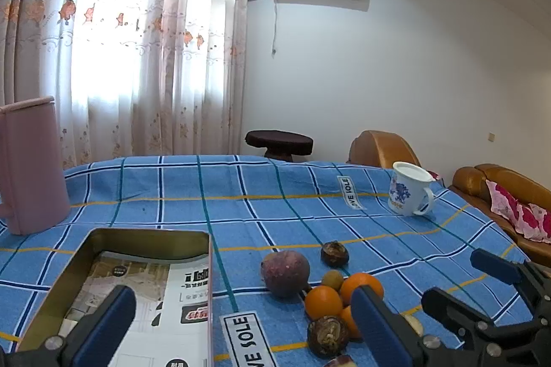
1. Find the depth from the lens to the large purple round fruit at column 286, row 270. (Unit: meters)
About 0.251 m
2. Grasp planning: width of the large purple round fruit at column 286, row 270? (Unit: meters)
About 0.050 m
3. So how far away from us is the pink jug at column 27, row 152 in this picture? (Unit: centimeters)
About 28.8 cm
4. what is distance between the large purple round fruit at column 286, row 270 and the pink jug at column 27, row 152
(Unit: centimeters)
About 40.5 cm
